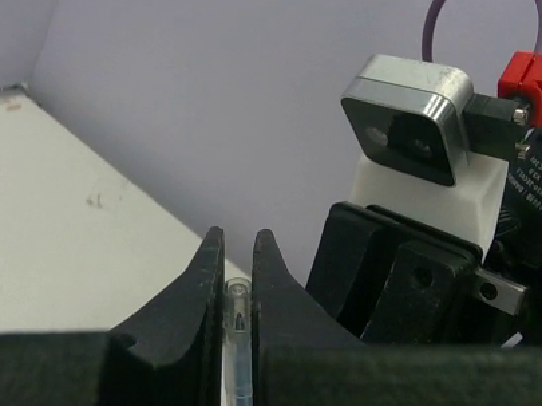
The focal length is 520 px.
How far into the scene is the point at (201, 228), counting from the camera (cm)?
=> The depth is 87.1 cm.
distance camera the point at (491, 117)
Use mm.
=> Roughly 167 mm from the viewpoint.
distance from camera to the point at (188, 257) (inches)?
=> 30.6 in, roughly.
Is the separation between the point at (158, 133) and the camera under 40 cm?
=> No
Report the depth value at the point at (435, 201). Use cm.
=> Roughly 19.2 cm from the viewpoint.
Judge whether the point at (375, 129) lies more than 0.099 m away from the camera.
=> Yes
